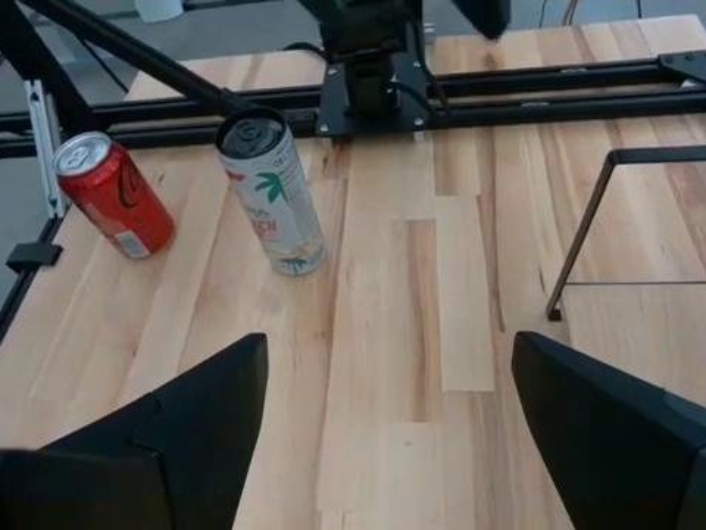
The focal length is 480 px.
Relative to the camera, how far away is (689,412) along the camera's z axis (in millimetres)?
67

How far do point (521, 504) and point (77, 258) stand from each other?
497mm

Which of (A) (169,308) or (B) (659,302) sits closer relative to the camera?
(B) (659,302)

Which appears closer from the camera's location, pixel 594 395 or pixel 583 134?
pixel 594 395

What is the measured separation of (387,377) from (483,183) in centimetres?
23.4

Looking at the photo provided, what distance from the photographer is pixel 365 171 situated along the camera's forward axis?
0.533 m

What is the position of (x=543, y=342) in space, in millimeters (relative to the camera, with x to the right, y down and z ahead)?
(40, 16, 98)

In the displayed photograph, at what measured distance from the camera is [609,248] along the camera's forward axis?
0.434 m

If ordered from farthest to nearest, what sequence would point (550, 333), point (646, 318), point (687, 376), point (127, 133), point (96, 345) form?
1. point (127, 133)
2. point (96, 345)
3. point (550, 333)
4. point (646, 318)
5. point (687, 376)

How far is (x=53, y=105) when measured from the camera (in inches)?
21.89

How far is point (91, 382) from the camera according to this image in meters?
0.430

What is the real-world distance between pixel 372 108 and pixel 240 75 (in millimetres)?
243

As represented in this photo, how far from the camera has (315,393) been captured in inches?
15.52

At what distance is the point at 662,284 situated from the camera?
0.359 meters

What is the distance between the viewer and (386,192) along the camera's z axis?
511 mm

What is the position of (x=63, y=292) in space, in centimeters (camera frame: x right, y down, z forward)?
(-30.5, 2.9, 49.6)

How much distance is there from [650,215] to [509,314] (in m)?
0.176
